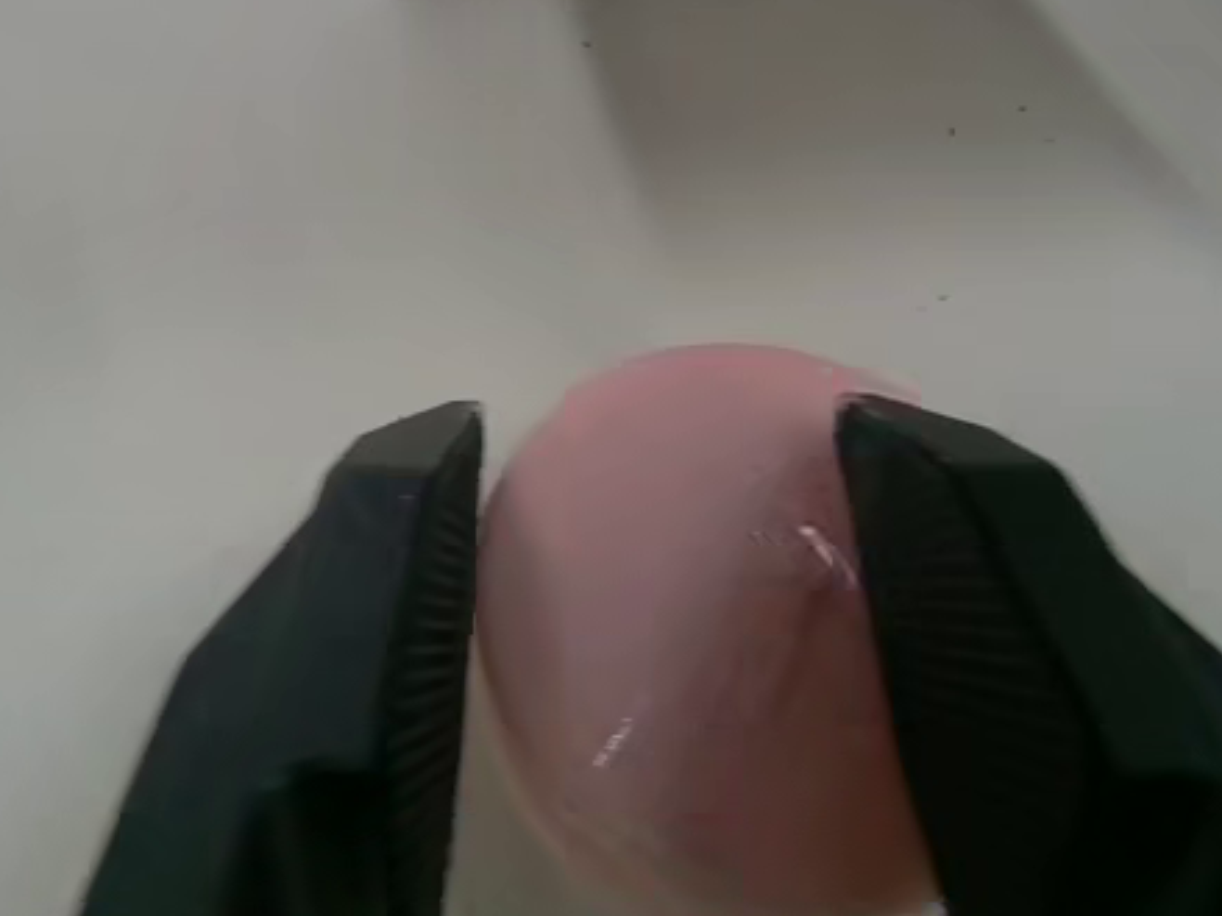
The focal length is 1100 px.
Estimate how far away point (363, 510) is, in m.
0.071
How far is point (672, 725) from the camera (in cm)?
8.1
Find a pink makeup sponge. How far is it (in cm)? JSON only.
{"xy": [694, 658], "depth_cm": 8.4}
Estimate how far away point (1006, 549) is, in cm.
6.8
